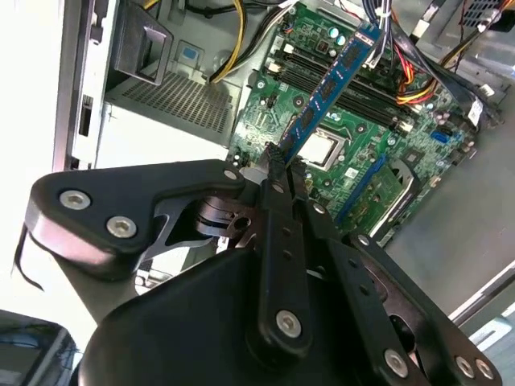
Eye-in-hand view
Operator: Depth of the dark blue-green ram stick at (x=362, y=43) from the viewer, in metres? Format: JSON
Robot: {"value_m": 0.136}
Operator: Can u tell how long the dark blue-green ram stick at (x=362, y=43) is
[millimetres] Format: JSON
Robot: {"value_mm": 67}
